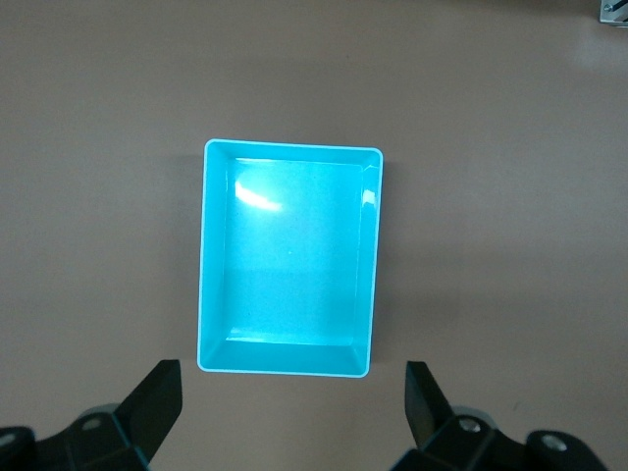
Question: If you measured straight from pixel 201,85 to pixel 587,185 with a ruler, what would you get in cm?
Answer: roughly 65.6 cm

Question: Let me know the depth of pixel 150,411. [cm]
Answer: Maybe 12.5 cm.

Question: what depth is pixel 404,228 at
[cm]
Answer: About 62.6 cm.

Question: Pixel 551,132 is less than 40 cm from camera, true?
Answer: no

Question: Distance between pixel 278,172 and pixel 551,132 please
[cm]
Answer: Approximately 45.7 cm.

